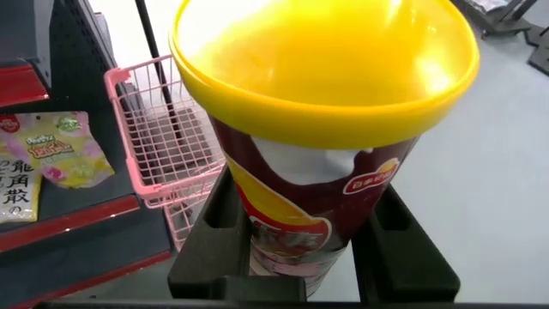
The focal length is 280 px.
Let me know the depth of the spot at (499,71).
197.5 centimetres

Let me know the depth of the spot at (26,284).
92.1 centimetres

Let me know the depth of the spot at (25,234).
64.1 centimetres

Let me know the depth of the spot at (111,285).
103.2 centimetres

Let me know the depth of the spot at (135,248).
101.5 centimetres

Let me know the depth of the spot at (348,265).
112.4 centimetres

